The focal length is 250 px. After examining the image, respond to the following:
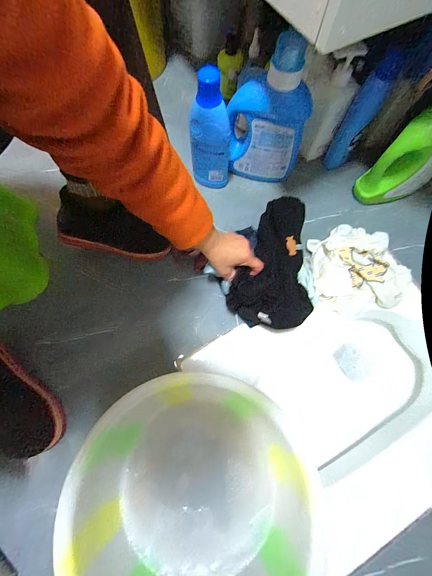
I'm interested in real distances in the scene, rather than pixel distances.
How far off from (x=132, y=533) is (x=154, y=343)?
30.8 centimetres

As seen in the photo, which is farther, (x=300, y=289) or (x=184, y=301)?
(x=184, y=301)

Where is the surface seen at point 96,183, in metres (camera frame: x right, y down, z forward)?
(-0.133, -0.116, 0.274)

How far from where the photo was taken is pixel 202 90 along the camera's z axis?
421mm

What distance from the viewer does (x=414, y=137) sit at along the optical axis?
0.462 metres

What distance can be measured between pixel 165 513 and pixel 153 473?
0.202 ft

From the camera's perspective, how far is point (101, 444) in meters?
0.376

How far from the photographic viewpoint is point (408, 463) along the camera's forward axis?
464 millimetres

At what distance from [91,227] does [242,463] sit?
54.0cm

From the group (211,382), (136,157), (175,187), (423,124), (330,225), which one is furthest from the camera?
(330,225)

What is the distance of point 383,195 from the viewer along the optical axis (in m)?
0.577

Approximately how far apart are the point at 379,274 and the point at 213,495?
20.54 inches

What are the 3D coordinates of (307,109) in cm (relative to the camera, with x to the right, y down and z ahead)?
(17.1, -33.2, 45.9)

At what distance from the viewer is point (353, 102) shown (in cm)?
52.8

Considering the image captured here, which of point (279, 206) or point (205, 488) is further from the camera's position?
point (279, 206)

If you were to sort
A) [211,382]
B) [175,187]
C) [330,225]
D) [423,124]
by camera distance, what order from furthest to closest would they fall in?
[330,225]
[423,124]
[211,382]
[175,187]

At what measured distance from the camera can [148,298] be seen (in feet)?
1.805

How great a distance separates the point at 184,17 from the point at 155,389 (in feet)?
3.052

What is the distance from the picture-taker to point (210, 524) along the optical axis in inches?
16.07

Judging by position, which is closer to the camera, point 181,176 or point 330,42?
point 181,176

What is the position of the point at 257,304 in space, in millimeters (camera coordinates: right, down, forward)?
(84, 34, 504)

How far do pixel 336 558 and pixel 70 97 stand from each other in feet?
2.336

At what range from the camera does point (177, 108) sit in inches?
29.41
